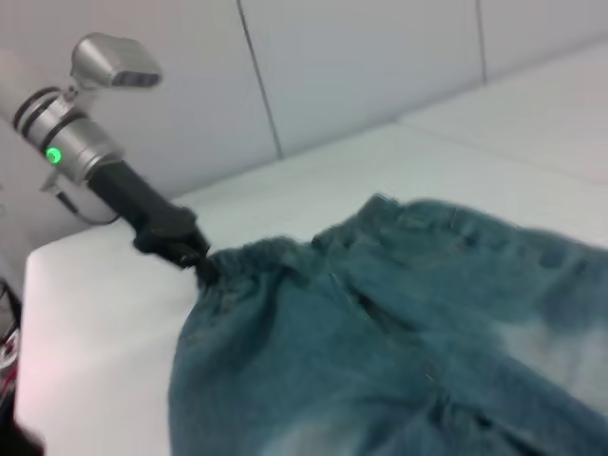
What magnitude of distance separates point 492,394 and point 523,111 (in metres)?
0.566

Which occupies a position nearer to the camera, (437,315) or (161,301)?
(437,315)

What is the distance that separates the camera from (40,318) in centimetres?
62.5

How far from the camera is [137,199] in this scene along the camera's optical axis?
0.542 metres

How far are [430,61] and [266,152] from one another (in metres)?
0.299

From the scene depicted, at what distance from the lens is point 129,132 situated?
0.792m

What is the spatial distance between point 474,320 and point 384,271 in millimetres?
104

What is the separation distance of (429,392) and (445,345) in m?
0.041

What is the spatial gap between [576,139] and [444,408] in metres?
0.458

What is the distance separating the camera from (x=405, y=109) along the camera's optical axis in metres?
0.936

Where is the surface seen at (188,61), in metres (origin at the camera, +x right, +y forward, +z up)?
(-0.163, 0.777, 0.226)

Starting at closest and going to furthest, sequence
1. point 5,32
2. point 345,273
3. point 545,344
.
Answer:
point 545,344, point 345,273, point 5,32

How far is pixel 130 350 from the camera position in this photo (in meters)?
0.524

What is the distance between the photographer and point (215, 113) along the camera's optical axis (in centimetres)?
82.1

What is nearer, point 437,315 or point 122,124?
point 437,315

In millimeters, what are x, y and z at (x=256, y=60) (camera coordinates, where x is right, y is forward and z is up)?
(-74, 807, 237)

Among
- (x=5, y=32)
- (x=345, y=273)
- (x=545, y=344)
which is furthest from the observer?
(x=5, y=32)

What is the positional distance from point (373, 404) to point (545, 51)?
2.712 feet

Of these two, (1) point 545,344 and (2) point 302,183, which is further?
(2) point 302,183

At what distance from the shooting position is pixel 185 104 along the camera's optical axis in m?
0.801

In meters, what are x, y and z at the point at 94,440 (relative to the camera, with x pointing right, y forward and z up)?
(-0.160, 0.431, -0.157)

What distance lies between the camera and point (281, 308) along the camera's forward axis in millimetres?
509

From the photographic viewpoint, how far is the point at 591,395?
34.6cm
